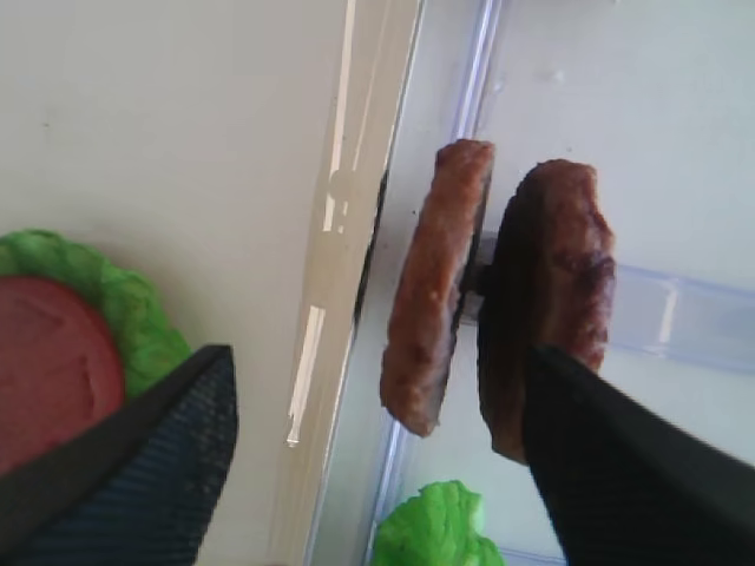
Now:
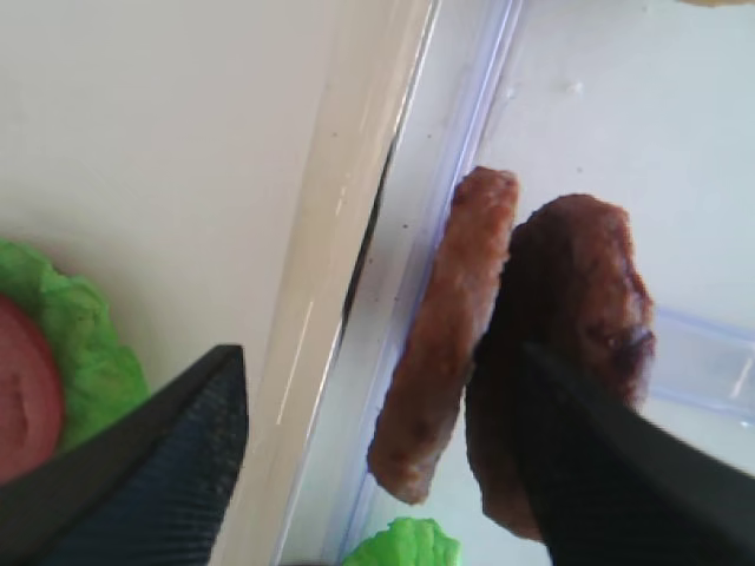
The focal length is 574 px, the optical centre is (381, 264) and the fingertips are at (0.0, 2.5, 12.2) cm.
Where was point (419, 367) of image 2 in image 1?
[410, 297]
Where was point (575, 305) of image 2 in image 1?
[547, 245]
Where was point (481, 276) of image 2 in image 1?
[459, 218]
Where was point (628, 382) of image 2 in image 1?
[591, 298]
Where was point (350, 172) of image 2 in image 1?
[356, 166]
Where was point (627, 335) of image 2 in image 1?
[587, 259]
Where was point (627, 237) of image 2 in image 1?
[591, 185]
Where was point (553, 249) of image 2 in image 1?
[533, 206]
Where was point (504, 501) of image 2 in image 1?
[505, 428]
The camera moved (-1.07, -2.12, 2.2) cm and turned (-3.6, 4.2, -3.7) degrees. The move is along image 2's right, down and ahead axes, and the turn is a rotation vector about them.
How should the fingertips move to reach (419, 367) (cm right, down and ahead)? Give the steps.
Match in image 1: (410, 297)
Lens distortion: small
With the camera's turn undone = (410, 297) rotated by (3.6, -4.2, 3.7) degrees = (367, 261)
Shift in y = 261 - 367 = -106 px
Pixels from centre = 261 - 264 = -3 px
Depth = (focal length · move down - pixels from centre · move ahead) / shift = (574 · (-2.12) - (-3) · 2.2) / (-106) = (-1216.88 - (-6.6)) / (-106) = -1210.28 / (-106) = 11.4 cm
Right of the camera = (x - centre x) · depth / focal length = (419 - 381) · 11.4 / 574 = 0.8 cm
Down from the camera = (y - centre y) · depth / focal length = (367 - 264) · 11.4 / 574 = 2.0 cm
From the fingertips = (right, down, depth) - fingertips = (0.8, 2.0, 11.4) - (0.0, 2.5, 12.2) = (0.8, -0.5, -0.8) cm
Is that point where the fingertips would close? yes
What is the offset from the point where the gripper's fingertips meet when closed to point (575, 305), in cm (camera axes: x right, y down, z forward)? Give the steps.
Match in image 1: (547, 245)
Lens distortion: small
With the camera's turn undone = (547, 245) rotated by (3.6, -4.2, 3.7) degrees = (505, 219)
Shift in y = 219 - 305 = -86 px
Pixels from centre = 219 - 264 = -45 px
Depth = (focal length · move down - pixels from centre · move ahead) / shift = (574 · (-2.12) - (-45) · 2.2) / (-86) = (-1216.88 - (-99)) / (-86) = -1117.88 / (-86) = 13.0 cm
Right of the camera = (x - centre x) · depth / focal length = (575 - 381) · 13.0 / 574 = 4.4 cm
Down from the camera = (y - centre y) · depth / focal length = (305 - 264) · 13.0 / 574 = 0.9 cm
From the fingertips = (right, down, depth) - fingertips = (4.4, 0.9, 13.0) - (0.0, 2.5, 12.2) = (4.4, -1.6, 0.8) cm
Is that point where the fingertips would close? maybe
